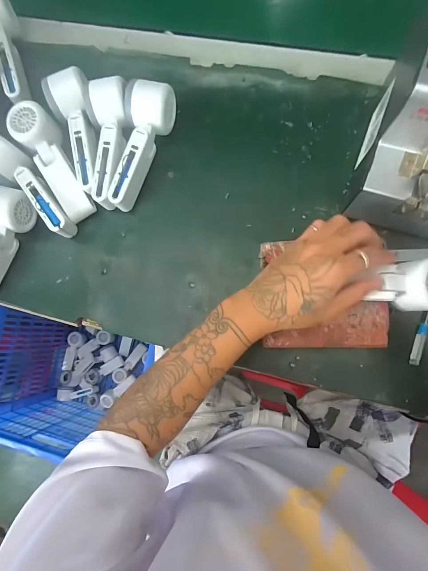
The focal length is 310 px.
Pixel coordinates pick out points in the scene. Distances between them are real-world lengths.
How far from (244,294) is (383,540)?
0.265 m

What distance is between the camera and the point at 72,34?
502 millimetres

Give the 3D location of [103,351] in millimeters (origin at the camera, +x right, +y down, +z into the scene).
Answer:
(-421, 260, 1124)

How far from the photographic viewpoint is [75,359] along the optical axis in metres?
1.148

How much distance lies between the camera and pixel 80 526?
0.226 metres

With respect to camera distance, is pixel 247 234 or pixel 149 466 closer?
pixel 149 466

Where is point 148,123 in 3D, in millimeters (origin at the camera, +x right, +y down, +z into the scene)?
(-87, -208, 430)

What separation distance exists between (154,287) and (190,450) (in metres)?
0.279

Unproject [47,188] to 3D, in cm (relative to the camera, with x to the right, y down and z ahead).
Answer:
(-23.4, -13.2, 44.2)

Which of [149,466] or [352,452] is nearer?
[149,466]

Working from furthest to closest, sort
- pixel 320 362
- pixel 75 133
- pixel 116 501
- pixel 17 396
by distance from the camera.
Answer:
pixel 17 396 → pixel 75 133 → pixel 320 362 → pixel 116 501

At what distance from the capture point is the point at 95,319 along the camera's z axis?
43.5 centimetres

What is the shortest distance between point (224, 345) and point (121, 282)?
208mm

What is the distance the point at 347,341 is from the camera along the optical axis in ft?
1.180

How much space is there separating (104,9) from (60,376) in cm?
117.9

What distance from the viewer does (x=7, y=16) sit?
1.609ft

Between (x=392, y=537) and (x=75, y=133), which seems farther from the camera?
(x=75, y=133)

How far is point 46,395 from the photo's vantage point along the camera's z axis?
1090 mm

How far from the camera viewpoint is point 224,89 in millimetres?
463

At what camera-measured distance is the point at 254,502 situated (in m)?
0.293

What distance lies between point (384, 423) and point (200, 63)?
25.04 inches

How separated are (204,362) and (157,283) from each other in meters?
0.168

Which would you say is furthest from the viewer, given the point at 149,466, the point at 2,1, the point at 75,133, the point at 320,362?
the point at 2,1
